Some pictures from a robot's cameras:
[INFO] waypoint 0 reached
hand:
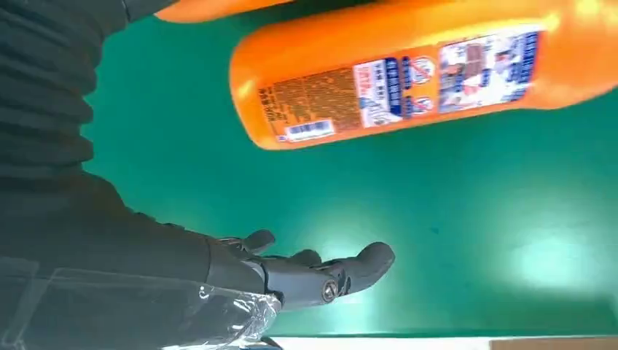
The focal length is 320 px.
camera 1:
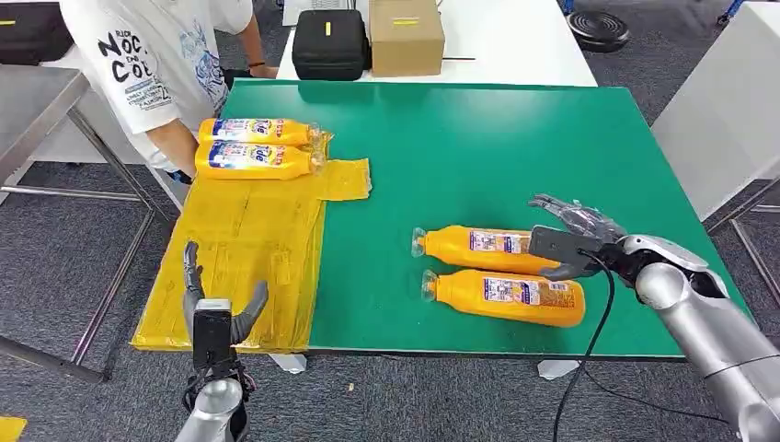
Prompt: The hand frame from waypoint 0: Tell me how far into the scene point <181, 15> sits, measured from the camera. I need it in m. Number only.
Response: 0.17

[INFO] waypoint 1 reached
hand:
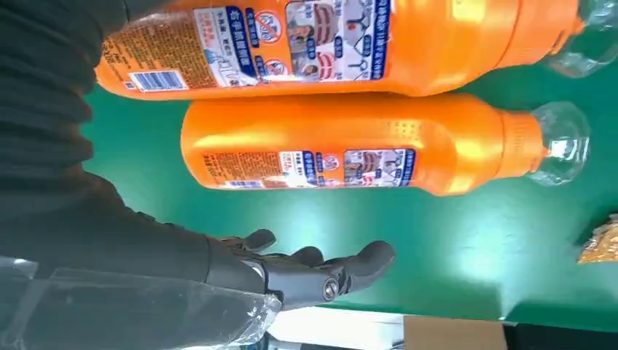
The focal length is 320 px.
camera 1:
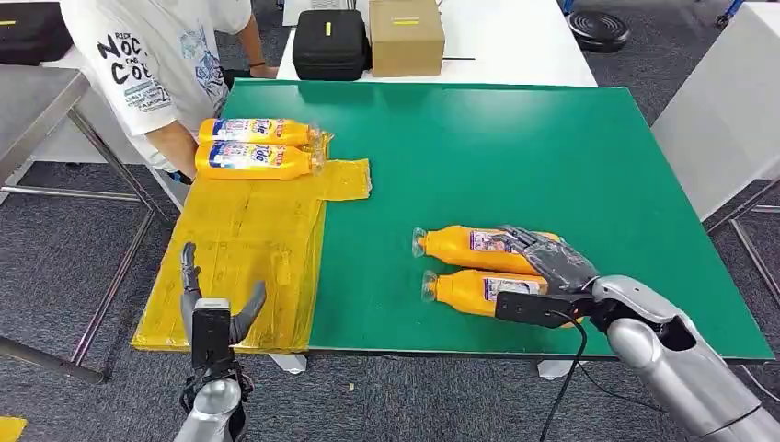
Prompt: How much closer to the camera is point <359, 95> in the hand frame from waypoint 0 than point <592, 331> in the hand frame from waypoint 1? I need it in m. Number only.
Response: 0.44

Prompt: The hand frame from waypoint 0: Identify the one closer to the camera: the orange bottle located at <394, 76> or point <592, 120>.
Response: orange bottle located at <394, 76>

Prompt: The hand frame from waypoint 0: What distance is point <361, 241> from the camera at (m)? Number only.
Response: 0.41

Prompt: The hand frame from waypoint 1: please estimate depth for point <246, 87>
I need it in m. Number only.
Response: 0.19

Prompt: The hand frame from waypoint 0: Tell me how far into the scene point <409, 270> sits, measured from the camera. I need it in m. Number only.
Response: 0.45

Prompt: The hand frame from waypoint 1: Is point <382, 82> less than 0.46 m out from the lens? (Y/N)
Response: Y.

